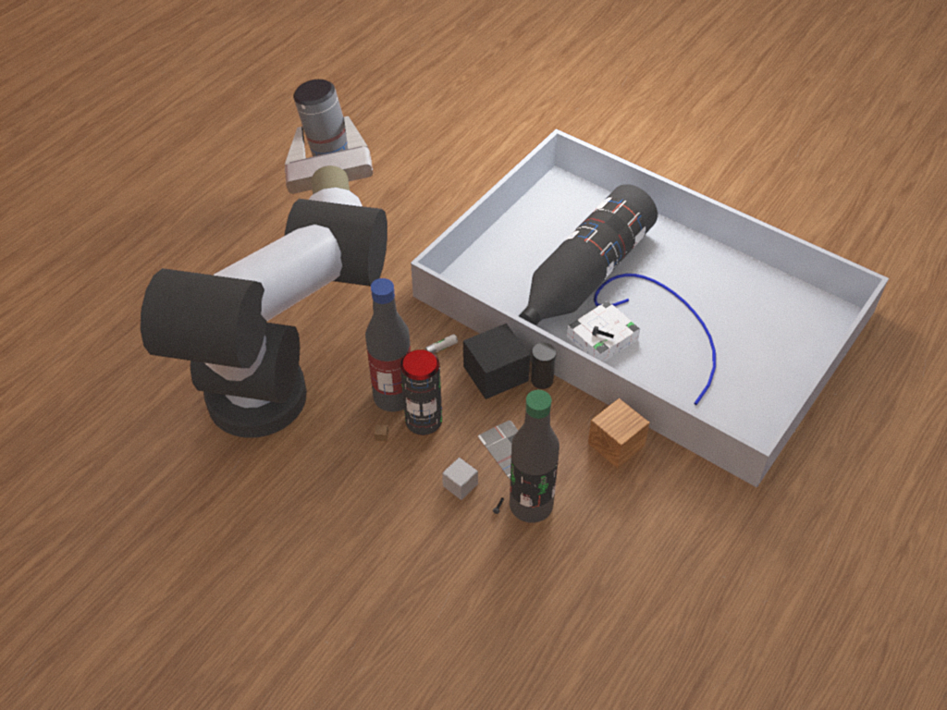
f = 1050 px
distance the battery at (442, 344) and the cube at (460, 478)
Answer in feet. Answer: 0.8
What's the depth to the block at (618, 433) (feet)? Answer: 4.7
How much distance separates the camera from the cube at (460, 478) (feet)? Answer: 4.6
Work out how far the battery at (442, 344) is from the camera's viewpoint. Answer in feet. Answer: 5.2
